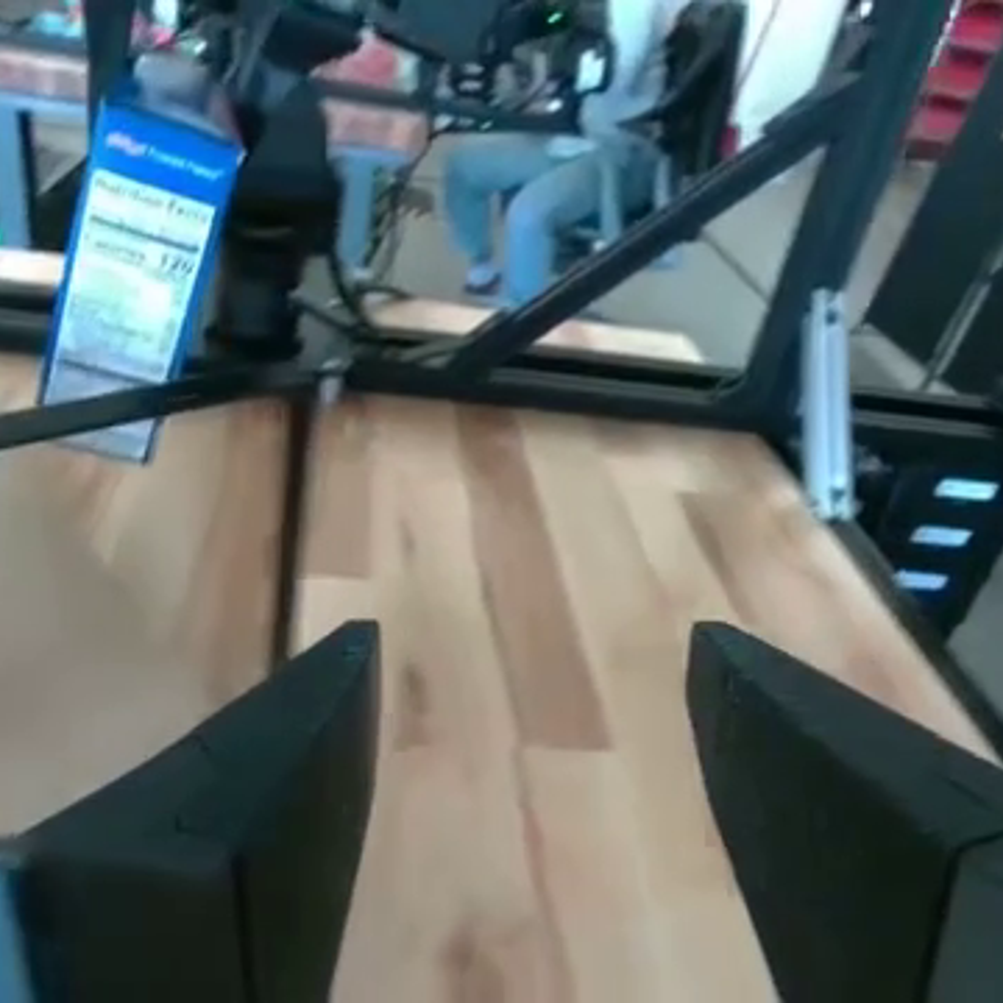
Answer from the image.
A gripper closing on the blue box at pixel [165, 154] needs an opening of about 5 centimeters.
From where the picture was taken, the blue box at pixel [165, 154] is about 29 centimeters away.
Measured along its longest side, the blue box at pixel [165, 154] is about 11 centimeters.
